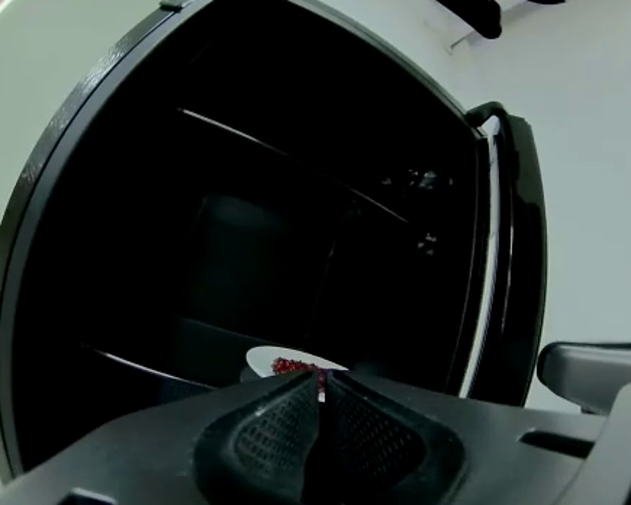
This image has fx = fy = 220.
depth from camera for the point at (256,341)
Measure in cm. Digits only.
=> 40.2
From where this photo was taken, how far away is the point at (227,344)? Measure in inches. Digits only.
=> 14.5
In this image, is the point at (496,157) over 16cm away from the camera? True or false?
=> True
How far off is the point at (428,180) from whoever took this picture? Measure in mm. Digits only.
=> 269
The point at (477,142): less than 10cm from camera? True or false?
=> False
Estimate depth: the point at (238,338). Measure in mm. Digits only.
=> 390
